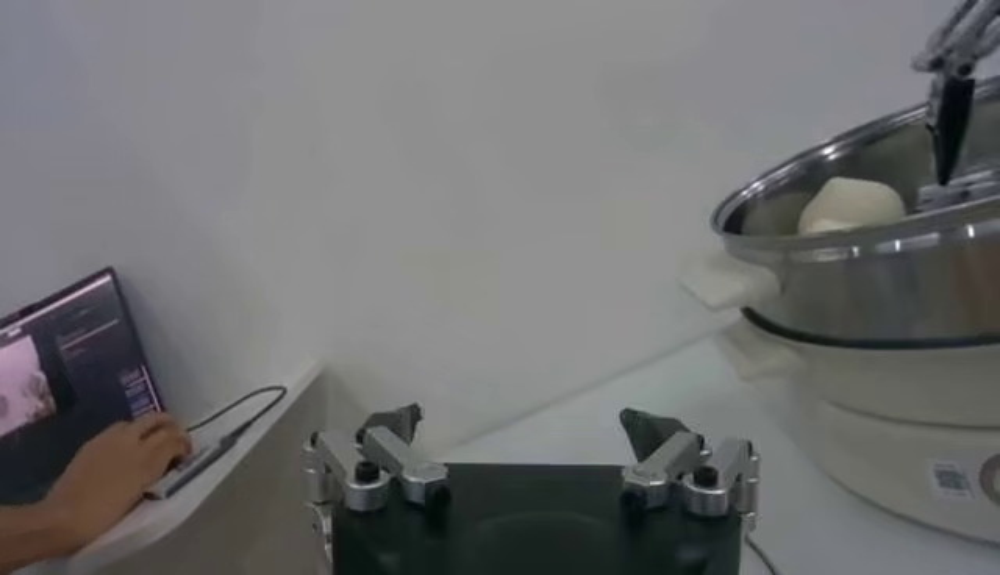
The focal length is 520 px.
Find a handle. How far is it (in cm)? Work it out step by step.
Position in the image: (727, 282)
Edges: (684, 286), (772, 273)
Span in the image = √((772 − 684)² + (286 − 273)²) = 89 px
Physical span ≈ 6.4 cm
Distance from the camera = focal length × physical span ÷ span in the image = 520 × 6.4 ÷ 89 = 37.4 cm
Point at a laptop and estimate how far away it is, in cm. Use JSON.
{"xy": [78, 386], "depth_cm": 72.3}
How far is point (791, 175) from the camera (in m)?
0.46
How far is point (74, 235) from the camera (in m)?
0.73
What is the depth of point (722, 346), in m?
0.42
